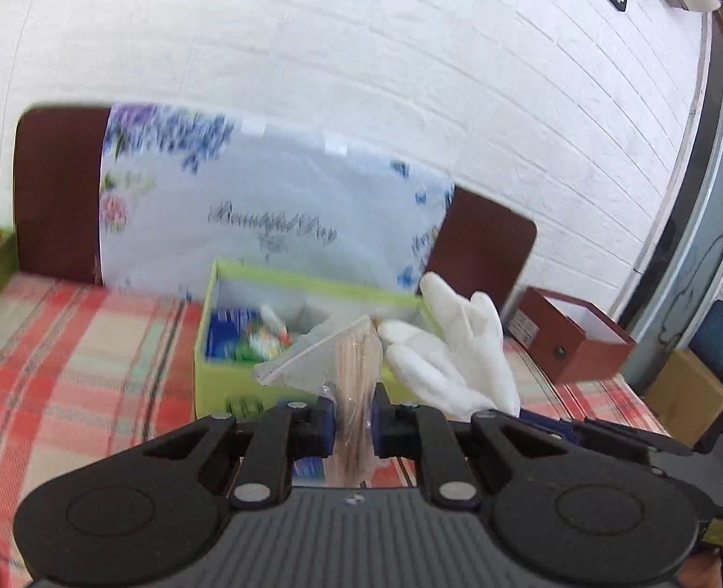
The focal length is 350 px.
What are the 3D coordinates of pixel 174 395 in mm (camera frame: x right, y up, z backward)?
(-187, -100, -302)

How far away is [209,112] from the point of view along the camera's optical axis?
13.90 inches

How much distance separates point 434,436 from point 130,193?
17.13 inches

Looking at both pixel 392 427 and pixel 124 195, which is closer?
pixel 392 427

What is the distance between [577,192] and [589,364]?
1.096 ft

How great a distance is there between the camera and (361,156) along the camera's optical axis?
1.386 feet

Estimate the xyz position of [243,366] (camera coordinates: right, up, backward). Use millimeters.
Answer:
(-93, -56, -260)

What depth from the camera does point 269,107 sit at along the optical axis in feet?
1.232

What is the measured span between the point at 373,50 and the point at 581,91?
396mm

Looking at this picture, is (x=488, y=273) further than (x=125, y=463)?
Yes

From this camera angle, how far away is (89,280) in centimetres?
38.5

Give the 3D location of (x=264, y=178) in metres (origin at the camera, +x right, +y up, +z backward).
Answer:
(-0.117, 0.142, -0.399)

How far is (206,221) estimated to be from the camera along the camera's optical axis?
40.3 cm

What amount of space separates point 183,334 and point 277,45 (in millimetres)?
371

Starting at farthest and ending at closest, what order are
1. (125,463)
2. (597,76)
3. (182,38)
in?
(597,76), (182,38), (125,463)

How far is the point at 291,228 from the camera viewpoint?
1.453ft

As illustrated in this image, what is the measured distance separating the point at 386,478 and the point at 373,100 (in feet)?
1.453

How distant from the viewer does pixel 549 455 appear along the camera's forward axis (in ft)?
0.237

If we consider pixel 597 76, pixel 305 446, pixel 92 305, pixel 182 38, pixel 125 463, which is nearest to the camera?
pixel 125 463

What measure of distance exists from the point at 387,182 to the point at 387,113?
0.095 metres

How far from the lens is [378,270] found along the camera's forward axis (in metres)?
0.512

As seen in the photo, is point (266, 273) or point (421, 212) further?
point (421, 212)

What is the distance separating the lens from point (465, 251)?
0.541m
